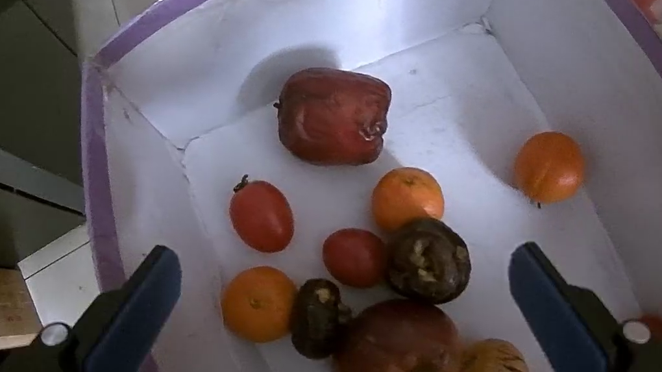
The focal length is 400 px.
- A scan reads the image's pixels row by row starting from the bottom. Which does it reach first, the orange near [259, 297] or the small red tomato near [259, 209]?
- The orange.
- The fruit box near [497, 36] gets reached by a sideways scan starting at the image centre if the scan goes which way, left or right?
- Right.
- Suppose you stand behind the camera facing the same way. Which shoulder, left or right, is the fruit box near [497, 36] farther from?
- Left.
